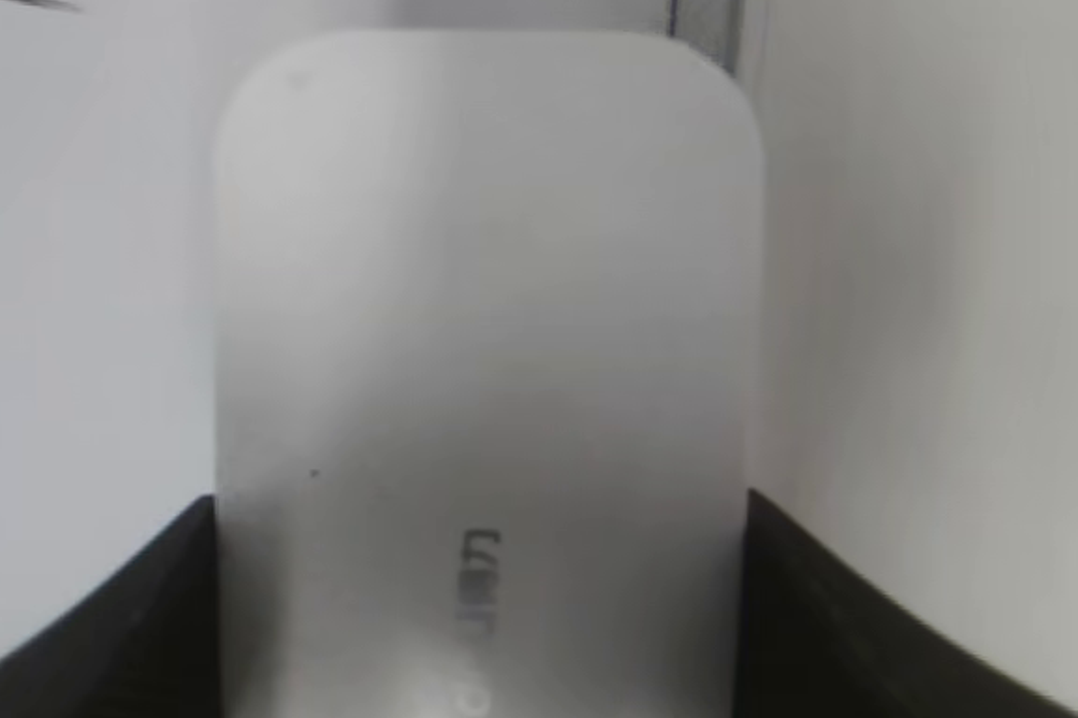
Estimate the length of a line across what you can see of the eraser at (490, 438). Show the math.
Physical size: about 6.0 cm
Edge pixels: (220, 434), (744, 443)
Apparent size = sqrt((744 - 220)^2 + (443 - 434)^2) = 524 px
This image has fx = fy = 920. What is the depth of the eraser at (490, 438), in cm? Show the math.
Distance from the camera = focal length * physical size / apparent size = 920 * 6.0 / 524 = 10.5 cm
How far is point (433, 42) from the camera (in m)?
0.10
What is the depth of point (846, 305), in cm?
20.0
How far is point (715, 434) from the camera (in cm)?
10.5
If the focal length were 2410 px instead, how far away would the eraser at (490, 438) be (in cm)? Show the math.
Distance from the camera = focal length * physical size / apparent size = 2410 * 6.0 / 524 = 27.6 cm
